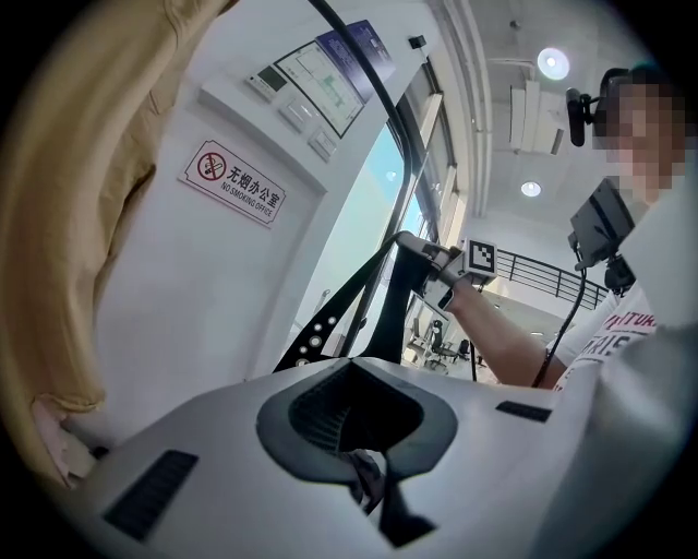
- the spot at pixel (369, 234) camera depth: 1.36 metres
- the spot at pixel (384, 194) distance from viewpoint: 1.37 metres
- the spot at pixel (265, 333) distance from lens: 0.48 metres
